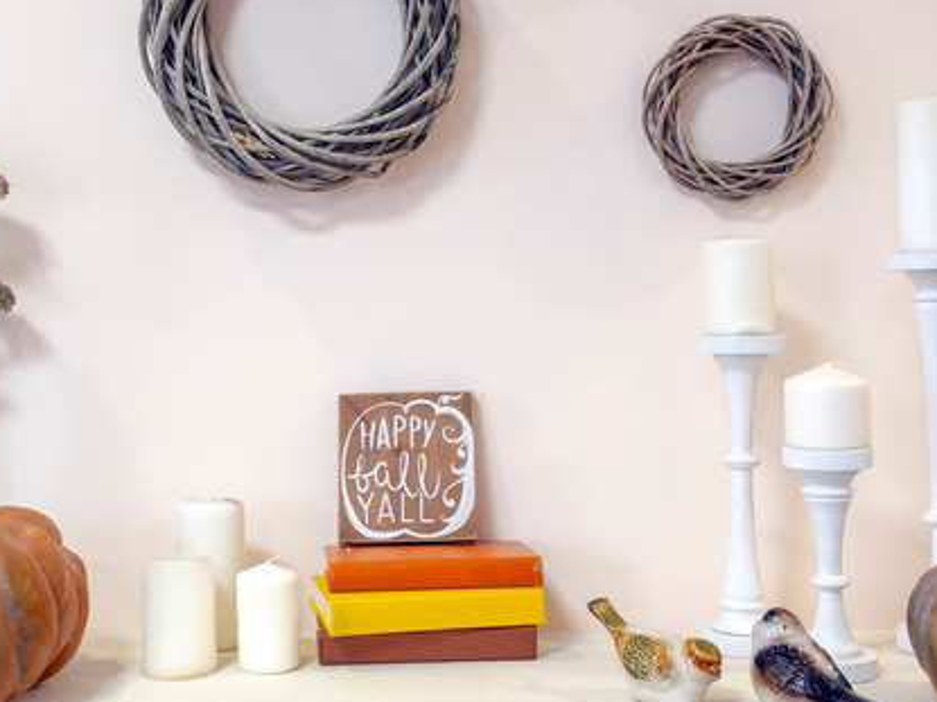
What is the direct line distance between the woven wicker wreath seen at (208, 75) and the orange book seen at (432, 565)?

~52.4 cm

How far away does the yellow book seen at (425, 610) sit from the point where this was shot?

~156.7 cm

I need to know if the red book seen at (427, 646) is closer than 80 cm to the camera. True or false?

false

